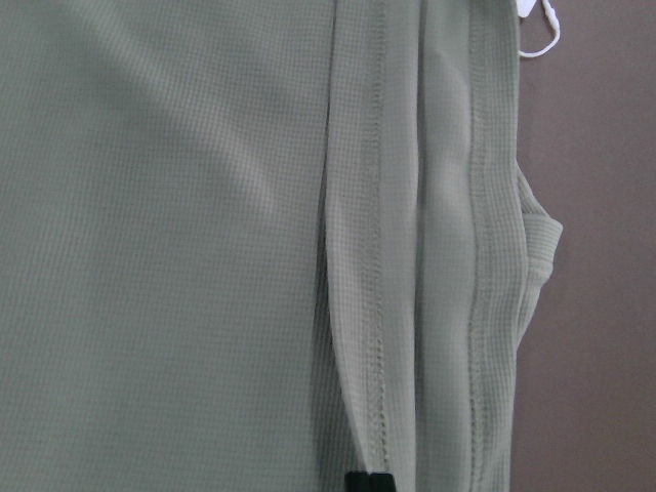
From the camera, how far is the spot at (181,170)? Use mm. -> 193mm.
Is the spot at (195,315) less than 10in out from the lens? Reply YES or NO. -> YES.
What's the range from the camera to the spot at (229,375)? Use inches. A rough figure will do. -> 7in.
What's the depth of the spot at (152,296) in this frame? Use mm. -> 185mm.
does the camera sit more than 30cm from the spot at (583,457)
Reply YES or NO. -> NO.
